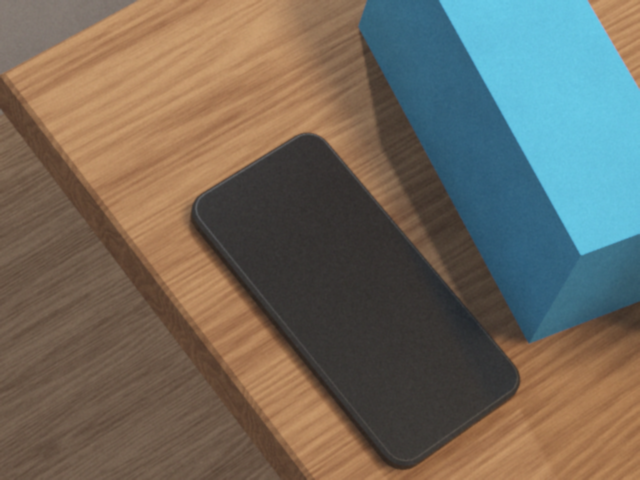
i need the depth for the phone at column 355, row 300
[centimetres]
It's roughly 97.4 cm from the lens.

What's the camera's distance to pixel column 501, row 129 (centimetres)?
94.2 cm or so.

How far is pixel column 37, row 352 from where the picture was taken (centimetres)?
It's 178.9 cm away.

